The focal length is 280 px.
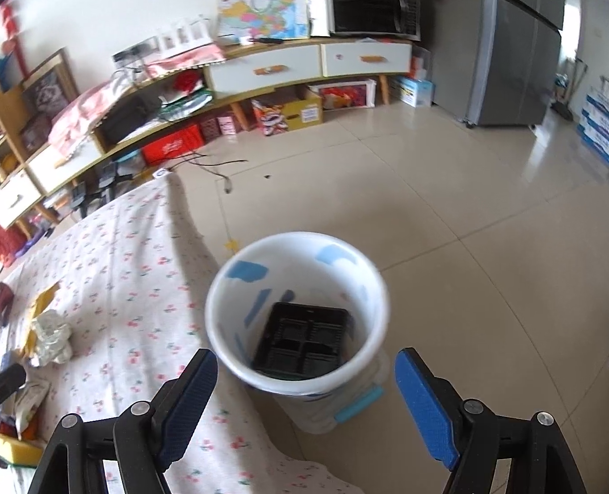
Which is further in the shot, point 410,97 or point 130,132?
point 410,97

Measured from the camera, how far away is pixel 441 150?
39.74 inches

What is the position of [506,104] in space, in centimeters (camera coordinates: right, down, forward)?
(107.3, -81.5, 104.1)

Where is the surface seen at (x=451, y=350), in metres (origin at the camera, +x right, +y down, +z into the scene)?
(0.323, 0.217, 0.508)

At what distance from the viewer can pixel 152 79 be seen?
0.817m

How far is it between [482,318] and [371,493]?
463mm

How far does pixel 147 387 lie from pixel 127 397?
0.094 ft

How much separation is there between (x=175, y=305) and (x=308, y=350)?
0.194 metres

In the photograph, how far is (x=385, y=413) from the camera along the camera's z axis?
439mm

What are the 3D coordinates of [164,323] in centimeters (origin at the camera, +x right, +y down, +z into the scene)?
(-15.2, 7.9, 26.2)

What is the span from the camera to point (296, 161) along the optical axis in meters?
0.990

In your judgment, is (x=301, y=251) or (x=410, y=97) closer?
(x=301, y=251)

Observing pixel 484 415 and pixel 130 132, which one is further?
pixel 130 132

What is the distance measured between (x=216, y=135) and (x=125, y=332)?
3.840 ft

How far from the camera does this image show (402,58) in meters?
1.085

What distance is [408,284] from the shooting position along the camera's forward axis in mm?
626

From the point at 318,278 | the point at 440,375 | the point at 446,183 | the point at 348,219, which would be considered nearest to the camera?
the point at 318,278

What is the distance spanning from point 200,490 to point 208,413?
0.075 m

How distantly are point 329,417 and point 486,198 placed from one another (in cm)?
87.0

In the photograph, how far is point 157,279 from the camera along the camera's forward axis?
301 millimetres

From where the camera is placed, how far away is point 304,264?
1.189 feet

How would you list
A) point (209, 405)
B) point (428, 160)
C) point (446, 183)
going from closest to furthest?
point (209, 405), point (446, 183), point (428, 160)

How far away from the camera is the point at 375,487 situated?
1.117 ft
